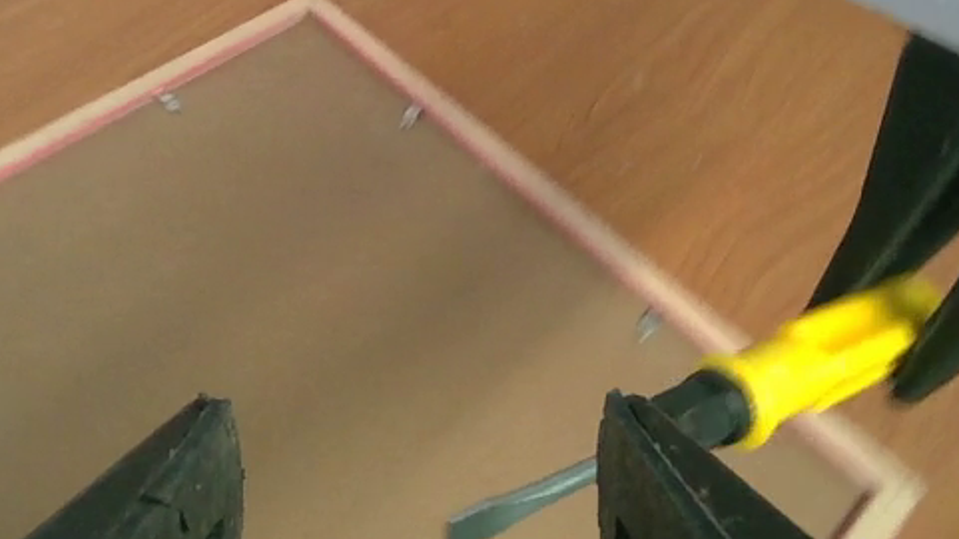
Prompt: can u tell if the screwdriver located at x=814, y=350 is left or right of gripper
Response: Right

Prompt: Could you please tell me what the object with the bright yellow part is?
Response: A screwdriver

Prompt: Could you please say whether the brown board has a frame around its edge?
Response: Yes, the brown board has a pale wooden frame around its edge.

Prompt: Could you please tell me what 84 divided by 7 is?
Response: 84 divided by 7 is 12.

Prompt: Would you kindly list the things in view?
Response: There is a screwdriver, a brown board in a pale wooden frame with small metal tabs, dark gripper fingers and a wood-grain surface.

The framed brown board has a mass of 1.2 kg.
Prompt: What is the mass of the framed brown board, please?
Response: 1.2 kg

